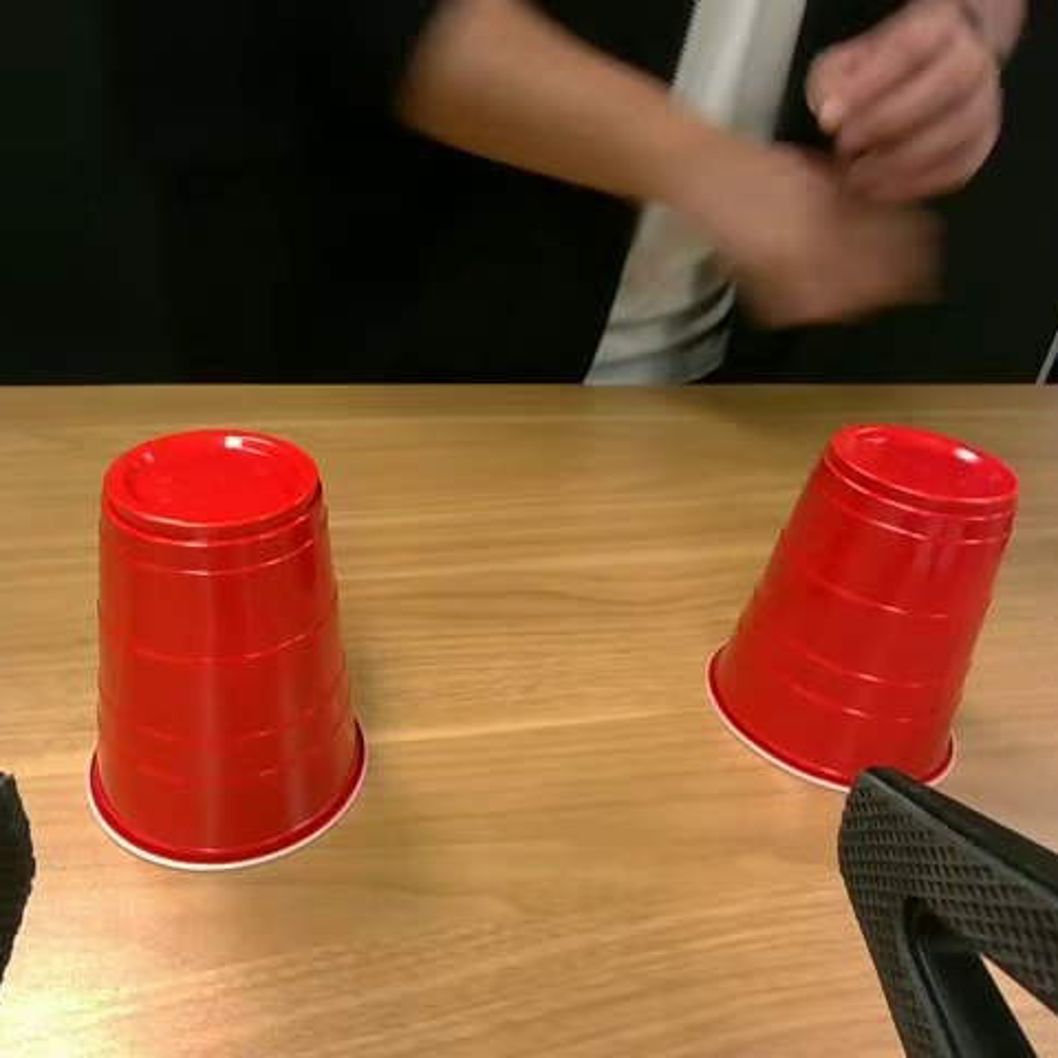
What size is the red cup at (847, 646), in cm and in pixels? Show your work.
Real span ≈ 13.3 cm
Edge pixels: (814, 778), (903, 428)
Apparent span = √((903 − 814)² + (778 − 428)²) = 361 px
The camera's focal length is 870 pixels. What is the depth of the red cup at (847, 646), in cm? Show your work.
Distance from the camera = focal length × real span / apparent span = 870 × 13.3 / 361 = 32.1 cm
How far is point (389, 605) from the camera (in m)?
0.392
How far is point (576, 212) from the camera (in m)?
0.628
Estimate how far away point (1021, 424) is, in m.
0.656
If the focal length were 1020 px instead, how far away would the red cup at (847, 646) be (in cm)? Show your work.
Distance from the camera = focal length × real span / apparent span = 1020 × 13.3 / 361 = 37.6 cm
